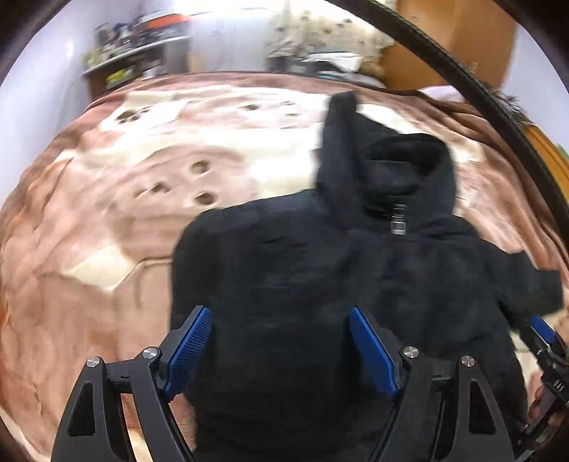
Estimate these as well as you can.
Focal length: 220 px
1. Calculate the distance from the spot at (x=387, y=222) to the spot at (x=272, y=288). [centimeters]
17.4 centimeters
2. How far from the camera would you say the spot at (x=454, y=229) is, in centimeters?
26.0 centimeters
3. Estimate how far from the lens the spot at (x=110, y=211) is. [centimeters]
24.7 centimeters
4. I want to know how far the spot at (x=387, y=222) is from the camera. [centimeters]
25.2 centimeters
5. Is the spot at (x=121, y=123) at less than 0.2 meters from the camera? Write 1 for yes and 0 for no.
0
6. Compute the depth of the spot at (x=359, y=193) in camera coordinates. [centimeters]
25.1 centimeters
